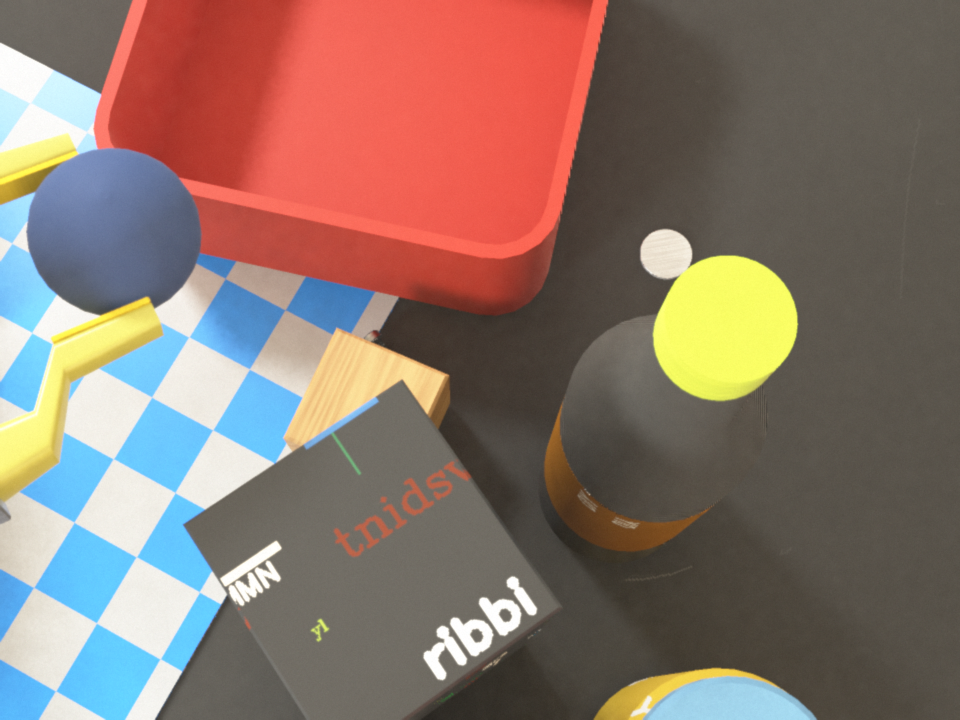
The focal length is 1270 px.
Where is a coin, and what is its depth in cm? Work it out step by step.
Location: (665, 254)
Endpoints: (640, 254), (691, 254)
Size in the image = 691 − 640 = 51 px
Physical size ≈ 2.1 cm
Distance from the camera = focal length × physical size / size in the image = 1270 × 2.1 / 51 = 52.3 cm
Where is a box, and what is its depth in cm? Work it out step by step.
Location: (373, 567)
Endpoints: (261, 648), (486, 499)
Size in the image = √((486 − 261)² + (648 − 499)²) = 270 px
Physical size ≈ 6.5 cm
Distance from the camera = focal length × physical size / size in the image = 1270 × 6.5 / 270 = 30.6 cm
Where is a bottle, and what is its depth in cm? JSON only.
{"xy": [666, 412], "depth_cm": 32.2}
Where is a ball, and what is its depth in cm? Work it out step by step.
Location: (113, 230)
Endpoints: (27, 241), (199, 219)
Size in the image = √((199 − 27)² + (241 − 219)²) = 173 px
Physical size ≈ 3.9 cm
Distance from the camera = focal length × physical size / size in the image = 1270 × 3.9 / 173 = 28.6 cm
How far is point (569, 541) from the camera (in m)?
0.49
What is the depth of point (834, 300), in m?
0.53
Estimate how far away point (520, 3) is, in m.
0.56
